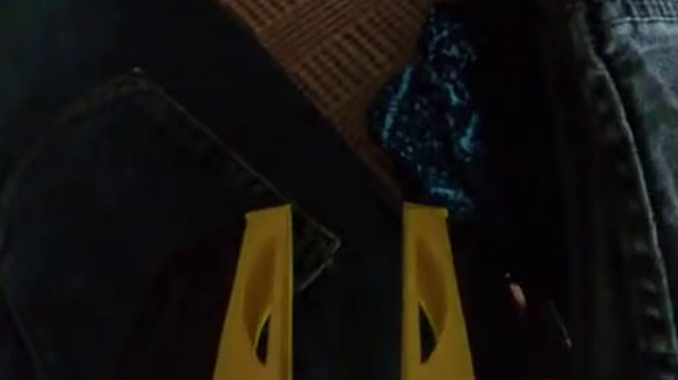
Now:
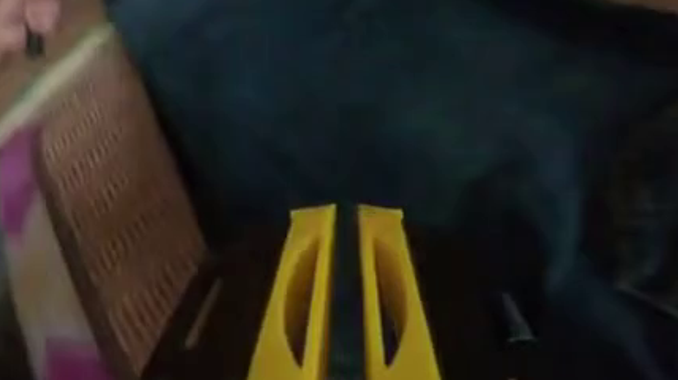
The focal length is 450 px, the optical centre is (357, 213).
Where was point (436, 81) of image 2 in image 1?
[8, 1]
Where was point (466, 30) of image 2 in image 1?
out of view
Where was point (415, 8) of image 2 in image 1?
out of view
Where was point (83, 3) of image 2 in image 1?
out of view
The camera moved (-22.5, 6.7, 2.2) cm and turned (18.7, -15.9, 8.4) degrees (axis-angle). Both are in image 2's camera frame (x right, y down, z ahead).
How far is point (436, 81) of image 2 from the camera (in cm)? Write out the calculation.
Same point in image 1: (8, 1)
Lens distortion: too large to triangulate
Depth by eye ≈ 29.4 cm
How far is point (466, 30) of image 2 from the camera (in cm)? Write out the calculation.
Same point in image 1: out of view, so can't triangulate
Depth by eye ≈ 30.7 cm
